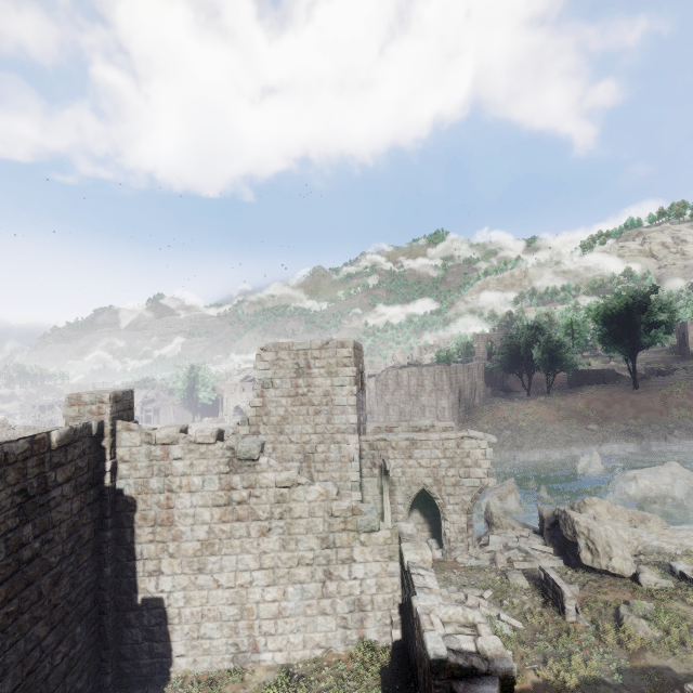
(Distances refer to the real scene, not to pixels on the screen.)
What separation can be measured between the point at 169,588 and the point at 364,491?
27.8ft

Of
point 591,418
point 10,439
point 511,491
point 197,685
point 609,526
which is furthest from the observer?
point 591,418

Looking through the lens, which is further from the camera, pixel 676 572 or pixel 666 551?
pixel 666 551

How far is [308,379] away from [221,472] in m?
5.91

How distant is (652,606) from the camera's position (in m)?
10.4

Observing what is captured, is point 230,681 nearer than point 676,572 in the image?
Yes

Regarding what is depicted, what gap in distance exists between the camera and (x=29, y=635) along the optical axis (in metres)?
7.74

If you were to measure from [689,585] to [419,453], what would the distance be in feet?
31.5

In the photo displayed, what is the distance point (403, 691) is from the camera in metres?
8.88

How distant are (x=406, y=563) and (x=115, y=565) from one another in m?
8.49

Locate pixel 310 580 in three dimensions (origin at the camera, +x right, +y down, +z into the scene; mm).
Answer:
(-1092, 7056, 10430)

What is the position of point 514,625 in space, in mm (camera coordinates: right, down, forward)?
(5114, 8468, 10523)

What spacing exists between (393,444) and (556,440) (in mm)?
28960

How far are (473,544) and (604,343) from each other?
36.5 m

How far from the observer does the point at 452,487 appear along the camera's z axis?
1570 centimetres

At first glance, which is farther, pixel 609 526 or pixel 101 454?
pixel 609 526

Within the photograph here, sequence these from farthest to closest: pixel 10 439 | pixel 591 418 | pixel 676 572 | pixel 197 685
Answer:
pixel 591 418 → pixel 676 572 → pixel 197 685 → pixel 10 439

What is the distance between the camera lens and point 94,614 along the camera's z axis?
9742 mm

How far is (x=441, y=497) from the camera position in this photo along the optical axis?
15742 millimetres

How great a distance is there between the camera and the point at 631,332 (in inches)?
1593

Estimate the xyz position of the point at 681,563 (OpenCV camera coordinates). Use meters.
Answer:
(11.52, 7.46, 11.91)

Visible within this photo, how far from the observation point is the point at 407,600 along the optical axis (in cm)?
950

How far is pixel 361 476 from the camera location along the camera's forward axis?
16.0m
